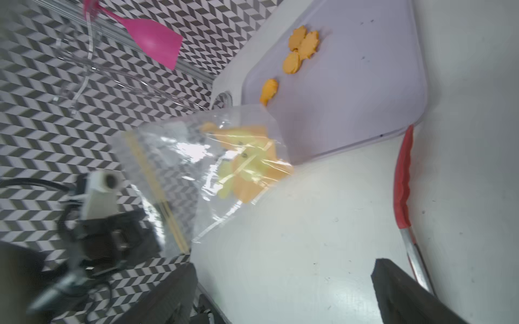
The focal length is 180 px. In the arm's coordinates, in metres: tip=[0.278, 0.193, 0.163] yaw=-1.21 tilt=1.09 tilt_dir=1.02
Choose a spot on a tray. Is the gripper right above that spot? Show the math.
Tray: pixel (351, 84)
Where the gripper would land: (383, 252)
Offset right in the picture ≈ -0.003 m
Offset up in the picture ≈ 0.193 m
Picture right, in the arm's axes = (cos(yaw), sin(yaw)) = (cos(-1.21), sin(-1.21)) = (0.353, -0.936)
Picture up, in the arm's axes = (-sin(yaw), cos(yaw)) = (0.936, 0.353)
Move = offset right × picture right + offset up × picture up = -0.003 × (0.353, -0.936) + 0.193 × (0.936, 0.353) = (0.180, 0.071) m
Target = tip + move = (0.278, 0.193) + (0.180, 0.071) = (0.458, 0.264) m
Length of the move = √(0.180² + 0.071²) = 0.193 m
Lined up (within 0.02 m)? 0.193 ≥ 0.02, so no
